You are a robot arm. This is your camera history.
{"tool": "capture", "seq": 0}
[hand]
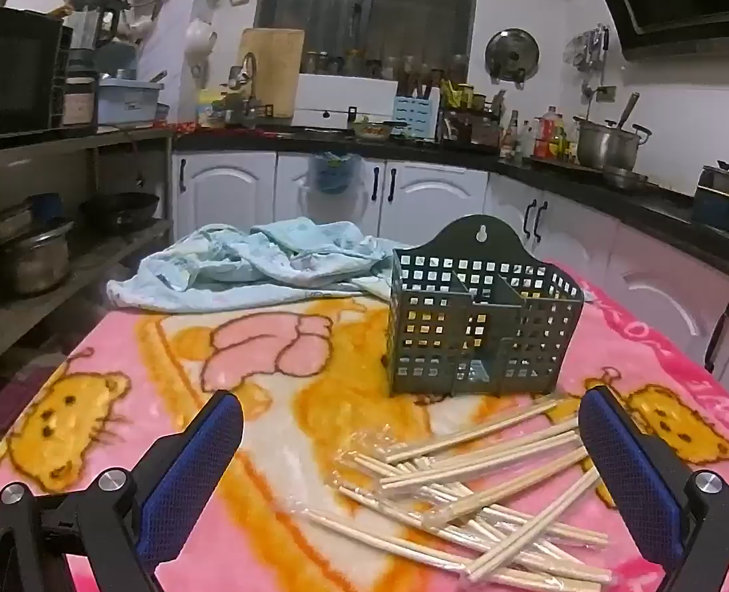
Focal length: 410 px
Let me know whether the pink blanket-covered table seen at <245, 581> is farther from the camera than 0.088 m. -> Yes.
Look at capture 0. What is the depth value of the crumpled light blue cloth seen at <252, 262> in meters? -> 0.57 m from the camera.
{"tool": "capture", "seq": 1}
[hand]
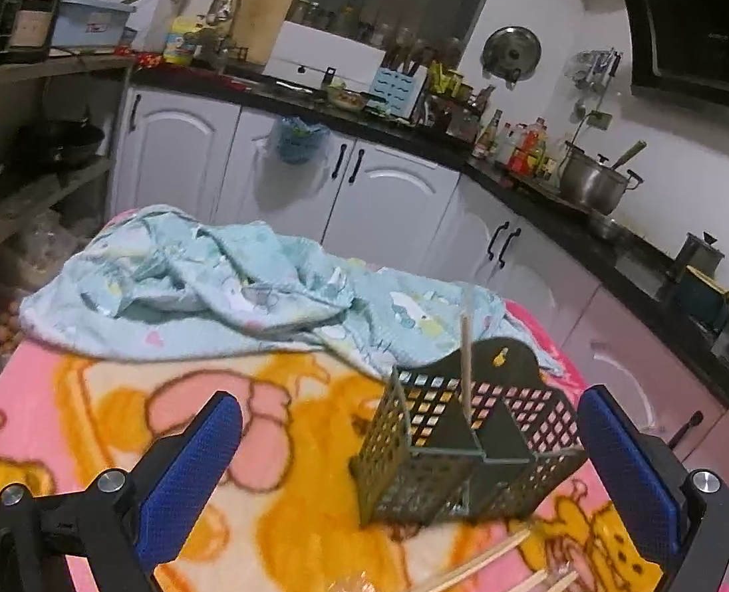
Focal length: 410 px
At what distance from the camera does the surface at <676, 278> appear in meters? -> Roughly 0.90 m.
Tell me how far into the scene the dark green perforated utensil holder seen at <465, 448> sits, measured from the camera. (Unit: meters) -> 0.29 m.
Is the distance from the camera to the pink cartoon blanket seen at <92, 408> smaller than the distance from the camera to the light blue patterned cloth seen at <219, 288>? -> Yes.
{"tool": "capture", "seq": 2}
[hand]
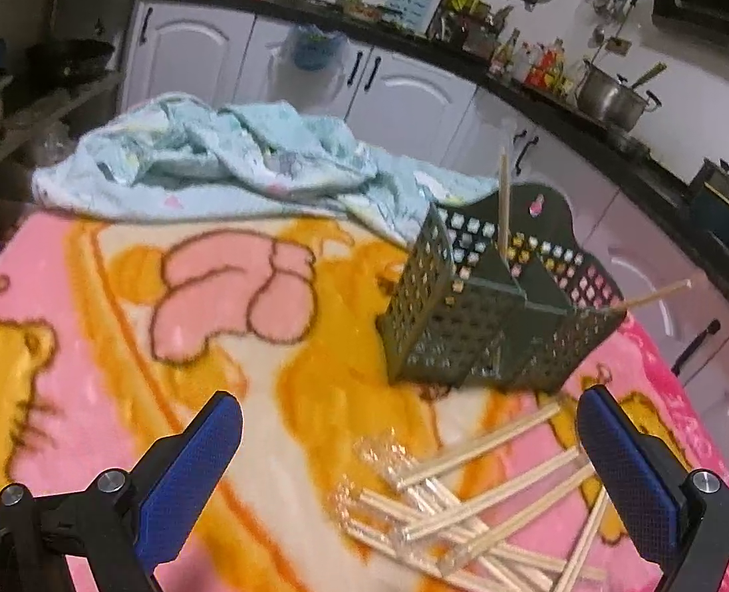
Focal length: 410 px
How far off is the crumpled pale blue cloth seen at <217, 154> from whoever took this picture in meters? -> 0.42 m or so.
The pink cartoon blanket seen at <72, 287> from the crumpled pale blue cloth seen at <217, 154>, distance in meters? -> Roughly 0.22 m.
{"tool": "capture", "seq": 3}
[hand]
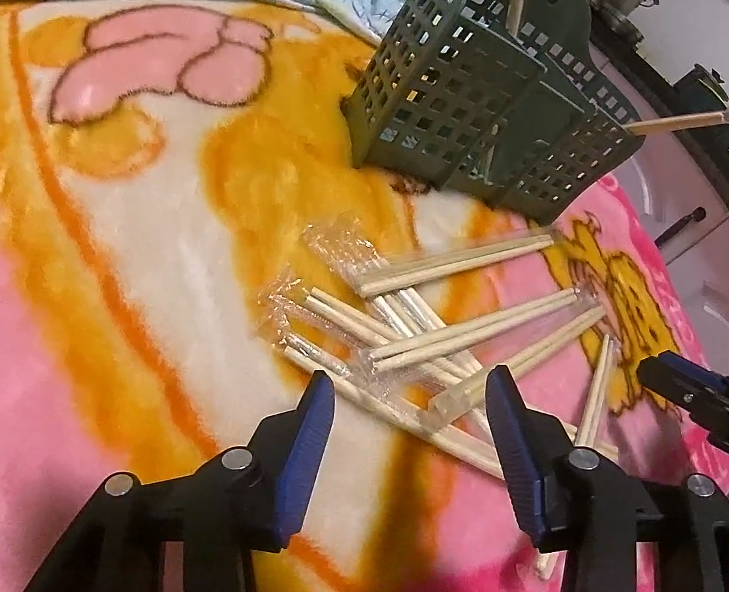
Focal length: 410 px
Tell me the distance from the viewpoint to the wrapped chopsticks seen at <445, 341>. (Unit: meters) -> It's 0.18 m away.
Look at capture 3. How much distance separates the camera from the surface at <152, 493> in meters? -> 0.07 m or so.
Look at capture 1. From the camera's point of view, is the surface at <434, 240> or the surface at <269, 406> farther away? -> The surface at <434, 240> is farther.
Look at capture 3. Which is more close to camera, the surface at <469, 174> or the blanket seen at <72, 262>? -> Closer: the blanket seen at <72, 262>
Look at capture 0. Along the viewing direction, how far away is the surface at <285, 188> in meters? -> The camera is 1.50 m from the surface at <285, 188>.
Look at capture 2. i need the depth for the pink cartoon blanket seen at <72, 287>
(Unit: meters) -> Approximately 0.27 m.
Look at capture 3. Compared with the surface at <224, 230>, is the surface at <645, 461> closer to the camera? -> No.
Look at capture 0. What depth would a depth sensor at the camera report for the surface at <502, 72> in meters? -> That's 1.83 m.
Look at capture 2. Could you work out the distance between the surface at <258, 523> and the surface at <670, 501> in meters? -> My estimate is 0.20 m.
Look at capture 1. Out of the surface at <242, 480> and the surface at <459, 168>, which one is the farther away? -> It's the surface at <459, 168>.
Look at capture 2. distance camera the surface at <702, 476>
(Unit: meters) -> I'd say 0.06 m.
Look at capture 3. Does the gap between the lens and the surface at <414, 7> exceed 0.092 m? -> Yes.
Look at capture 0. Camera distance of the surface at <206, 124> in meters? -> 1.79 m from the camera.
